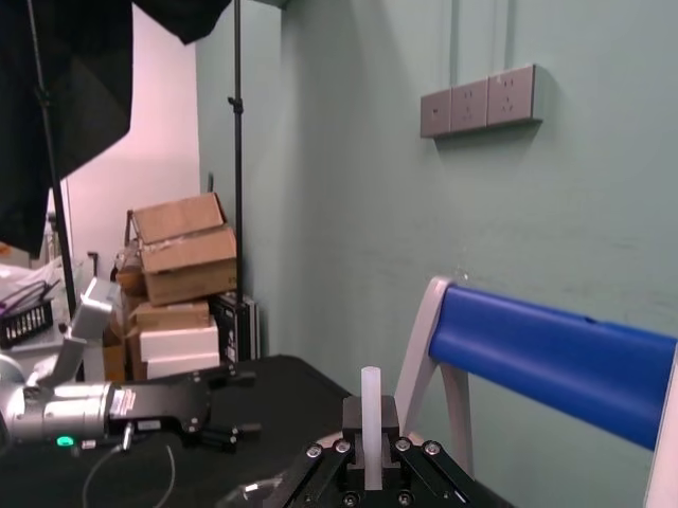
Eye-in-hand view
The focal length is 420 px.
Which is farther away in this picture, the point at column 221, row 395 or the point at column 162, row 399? the point at column 221, row 395
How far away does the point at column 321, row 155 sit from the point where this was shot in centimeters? about 130.2 cm
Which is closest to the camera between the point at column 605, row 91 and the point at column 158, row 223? the point at column 605, row 91
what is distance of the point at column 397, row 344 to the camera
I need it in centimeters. about 105.1 cm
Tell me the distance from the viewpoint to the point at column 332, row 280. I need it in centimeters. about 130.0 cm
